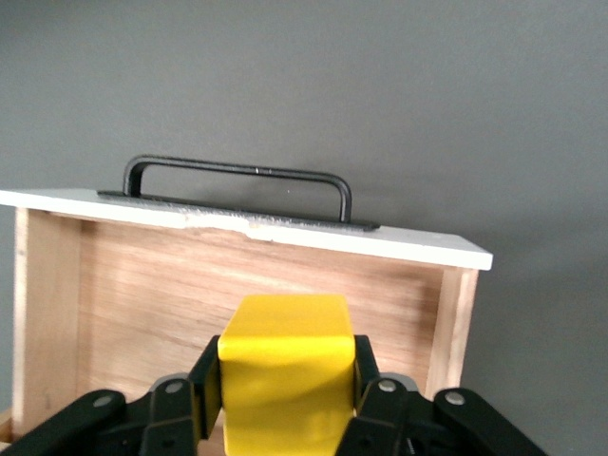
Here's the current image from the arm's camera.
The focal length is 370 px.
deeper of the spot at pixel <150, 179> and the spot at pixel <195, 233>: the spot at pixel <150, 179>
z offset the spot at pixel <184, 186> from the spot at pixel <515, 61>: 6.2 centimeters
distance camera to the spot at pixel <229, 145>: 38.5 centimeters
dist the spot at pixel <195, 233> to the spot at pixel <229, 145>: 13.4 centimeters
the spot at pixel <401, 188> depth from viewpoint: 37.1 centimeters
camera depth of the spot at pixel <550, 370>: 38.4 centimeters
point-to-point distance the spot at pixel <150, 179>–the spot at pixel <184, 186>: 4.0 centimeters
